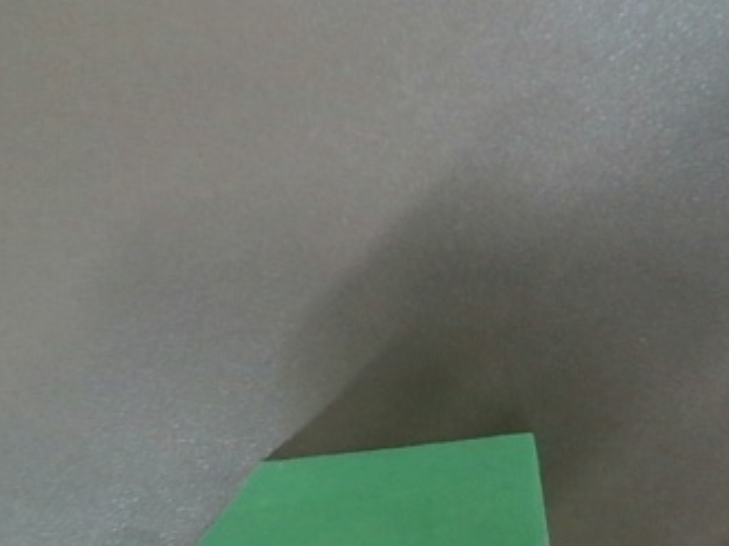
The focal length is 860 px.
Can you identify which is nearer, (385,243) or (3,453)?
(385,243)

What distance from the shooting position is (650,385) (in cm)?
17.1

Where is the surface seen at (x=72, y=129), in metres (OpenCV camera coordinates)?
(-0.061, -0.030, 0.188)

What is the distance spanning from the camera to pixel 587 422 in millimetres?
174

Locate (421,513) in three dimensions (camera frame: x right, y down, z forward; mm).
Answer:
(10, 40, 143)

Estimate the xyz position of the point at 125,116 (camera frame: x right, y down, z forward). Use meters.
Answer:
(-0.049, -0.033, 0.185)

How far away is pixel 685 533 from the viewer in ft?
0.568

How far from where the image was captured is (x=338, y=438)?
0.606 feet

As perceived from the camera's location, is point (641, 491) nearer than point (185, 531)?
Yes

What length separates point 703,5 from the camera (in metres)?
0.160

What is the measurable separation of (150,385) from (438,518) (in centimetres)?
8.0

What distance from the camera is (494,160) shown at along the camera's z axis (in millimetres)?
171

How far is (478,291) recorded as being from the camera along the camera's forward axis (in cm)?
17.5

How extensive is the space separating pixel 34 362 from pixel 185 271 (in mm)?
41

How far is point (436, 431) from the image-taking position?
180 millimetres

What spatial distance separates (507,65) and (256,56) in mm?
51

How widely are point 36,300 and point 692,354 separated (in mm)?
140

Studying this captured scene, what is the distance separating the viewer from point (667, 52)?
16.2 centimetres
